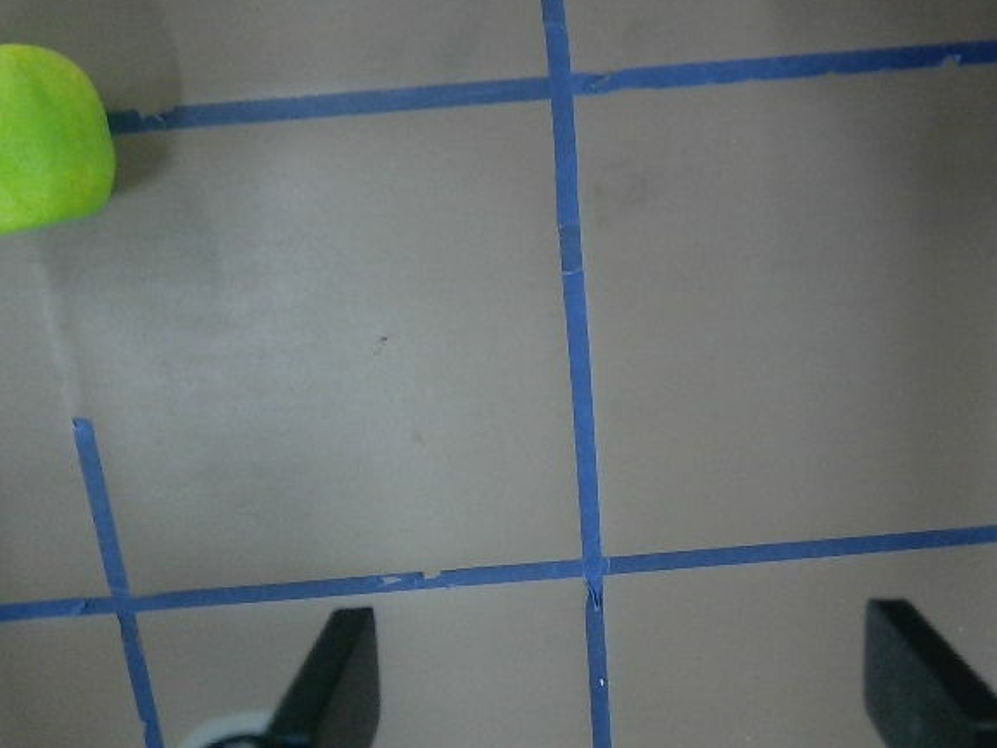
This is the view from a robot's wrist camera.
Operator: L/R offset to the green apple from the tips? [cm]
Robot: left by 20.7 cm
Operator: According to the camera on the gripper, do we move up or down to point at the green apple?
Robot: up
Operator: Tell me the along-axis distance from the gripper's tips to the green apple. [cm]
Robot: 16.5 cm
